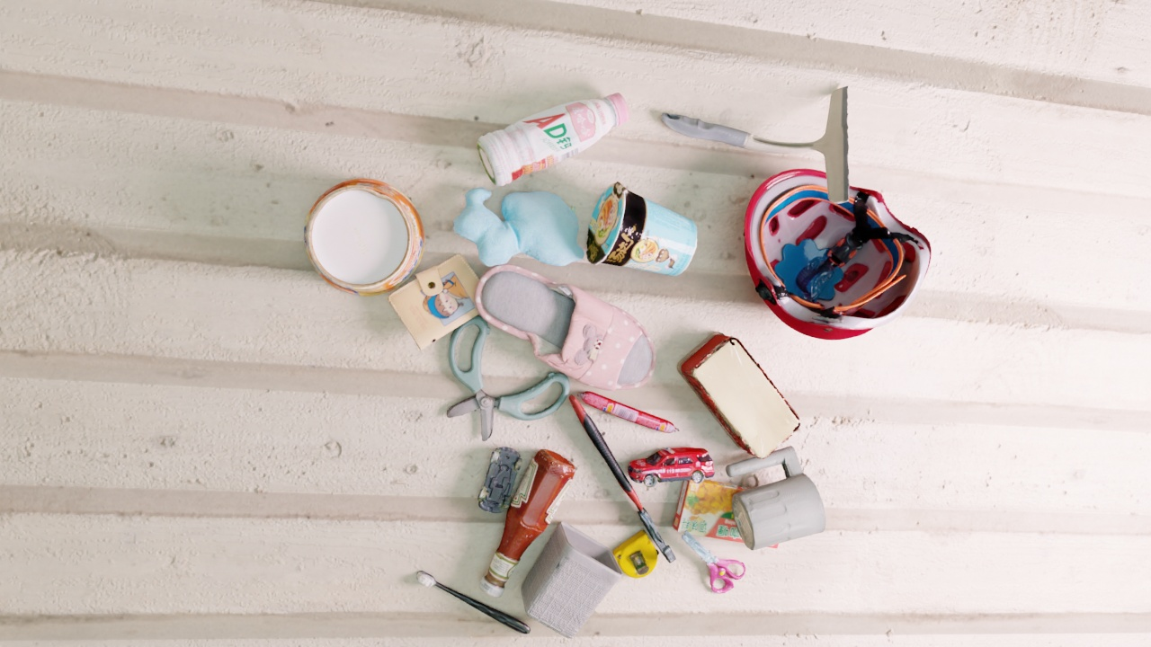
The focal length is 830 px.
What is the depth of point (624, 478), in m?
1.126
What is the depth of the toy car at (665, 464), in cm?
114.3
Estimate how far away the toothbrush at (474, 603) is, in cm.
113.1
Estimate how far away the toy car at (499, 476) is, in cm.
110.8
